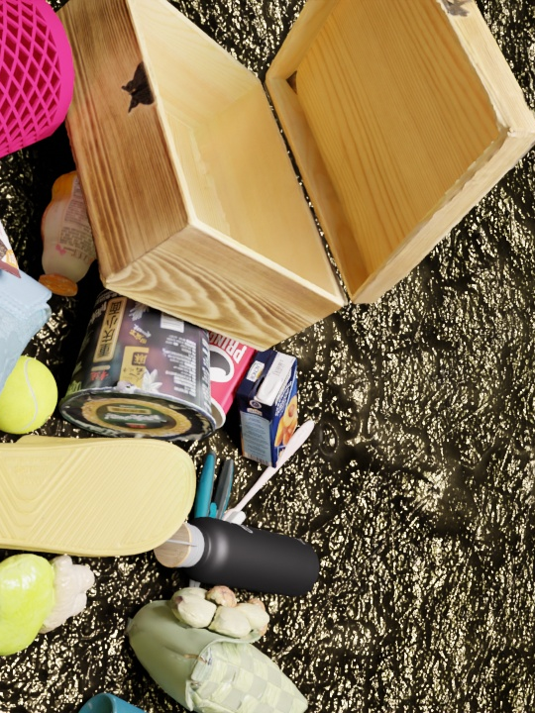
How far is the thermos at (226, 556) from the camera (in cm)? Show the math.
Edge pixels: (156, 547), (313, 586)
Physical size across the view ≈ 15.7 cm
Apparent size = √((313 − 156)² + (586 − 547)²) = 162 px
Focal length ≈ 910 px
Depth = focal length × physical size / apparent size = 910 × 15.7 / 162 = 88.2 cm
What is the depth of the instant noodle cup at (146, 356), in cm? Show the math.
Edge pixels: (72, 375), (216, 427)
Physical size across the view ≈ 13.7 cm
Apparent size = √((216 − 72)² + (427 − 375)²) = 153 px
Depth = focal length × physical size / apparent size = 910 × 13.7 / 153 = 81.5 cm
